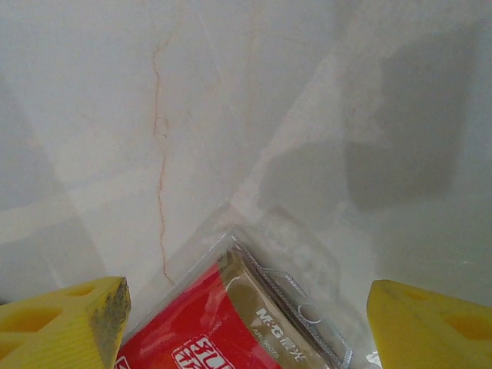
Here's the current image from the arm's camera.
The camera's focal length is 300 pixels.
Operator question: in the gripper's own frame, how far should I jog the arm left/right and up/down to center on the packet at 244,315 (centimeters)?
0.1 cm left; 3.4 cm down

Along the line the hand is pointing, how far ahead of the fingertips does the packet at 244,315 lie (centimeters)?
Roughly 1.9 cm

